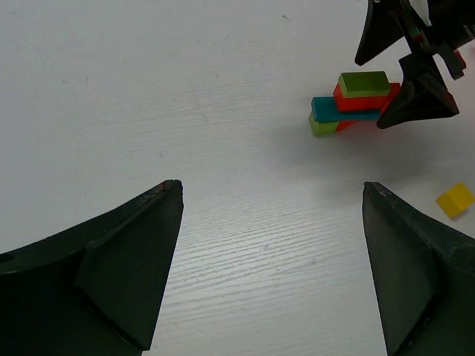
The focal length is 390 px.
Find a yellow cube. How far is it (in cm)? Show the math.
Position in the image: (457, 199)
Edge pixels: (444, 210), (469, 190)
Apparent size = sqrt((469 - 444)^2 + (210 - 190)^2) = 32 px
Actual size ≈ 3.4 cm
Depth = focal length * actual size / apparent size = 390 * 3.4 / 32 = 41.4 cm
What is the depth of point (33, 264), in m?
0.070
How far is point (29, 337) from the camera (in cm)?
6.4
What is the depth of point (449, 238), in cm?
8.9
